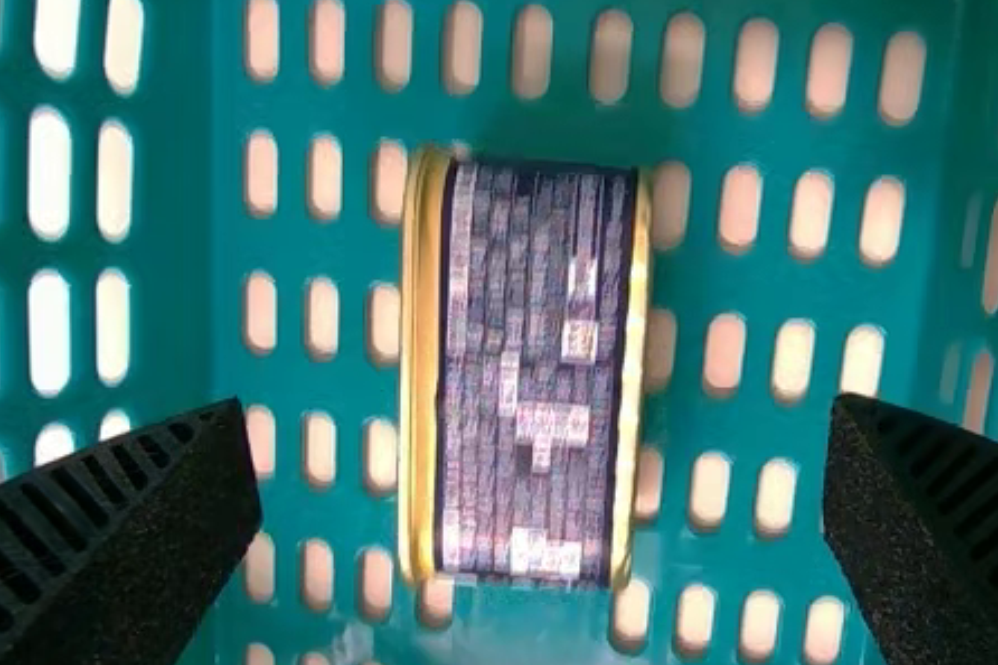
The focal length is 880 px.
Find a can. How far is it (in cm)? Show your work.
Pixel: (531, 370)
Opposite edges: (504, 580), (534, 165)
Apparent size = √((534 - 504)² + (580 - 165)²) = 416 px
Real size ≈ 9.1 cm
Depth = focal length × real size / apparent size = 880 × 9.1 / 416 = 19.2 cm
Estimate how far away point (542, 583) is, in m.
0.20
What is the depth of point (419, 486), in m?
0.19
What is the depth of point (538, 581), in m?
0.20
